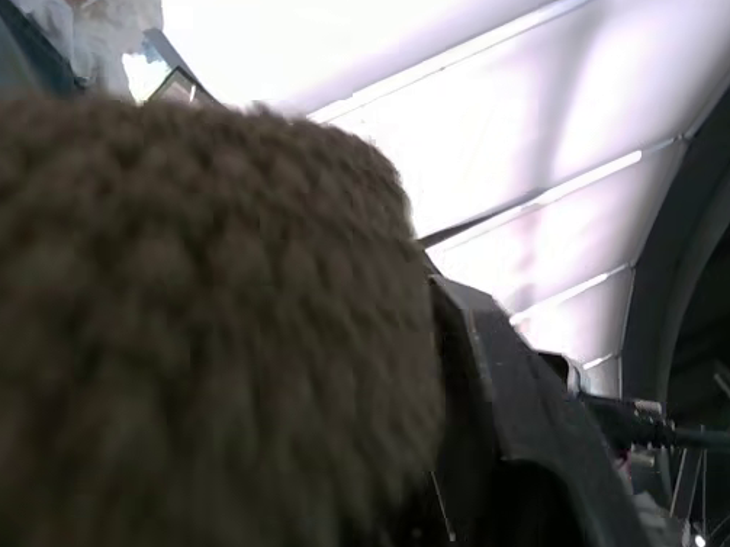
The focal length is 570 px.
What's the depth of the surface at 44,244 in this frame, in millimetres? 59 millimetres
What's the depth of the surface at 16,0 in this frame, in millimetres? 444 millimetres
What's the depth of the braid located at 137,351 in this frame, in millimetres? 59 millimetres
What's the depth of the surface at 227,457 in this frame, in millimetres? 58 millimetres
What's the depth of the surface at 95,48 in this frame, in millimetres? 515 millimetres
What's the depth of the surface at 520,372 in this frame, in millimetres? 69 millimetres
